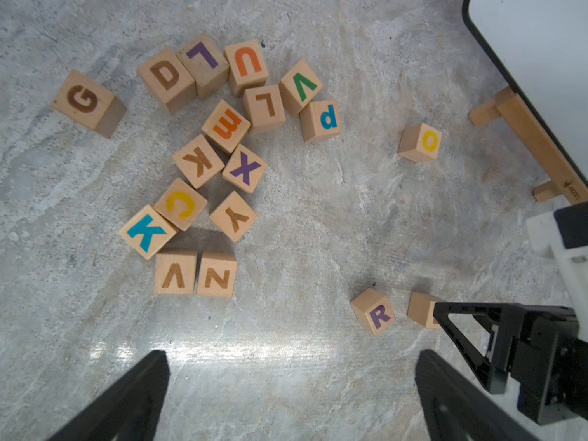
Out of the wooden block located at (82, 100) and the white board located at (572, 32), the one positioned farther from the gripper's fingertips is the white board.
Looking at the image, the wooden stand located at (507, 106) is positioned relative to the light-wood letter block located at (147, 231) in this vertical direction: up.
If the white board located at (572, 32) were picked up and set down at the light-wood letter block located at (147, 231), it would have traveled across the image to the left.
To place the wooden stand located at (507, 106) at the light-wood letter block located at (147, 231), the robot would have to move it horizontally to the left in the image.
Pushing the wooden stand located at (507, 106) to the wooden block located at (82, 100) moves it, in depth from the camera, closer
